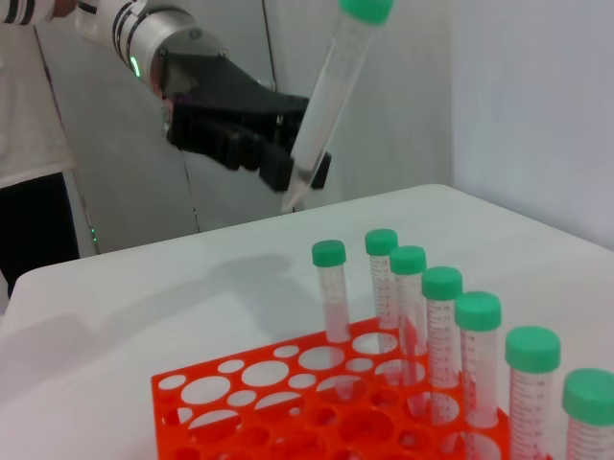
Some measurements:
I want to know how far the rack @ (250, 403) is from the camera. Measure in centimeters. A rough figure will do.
approximately 33 centimeters
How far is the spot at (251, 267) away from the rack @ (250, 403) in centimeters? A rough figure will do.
approximately 34 centimeters
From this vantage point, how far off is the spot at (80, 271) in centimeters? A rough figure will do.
approximately 71 centimeters
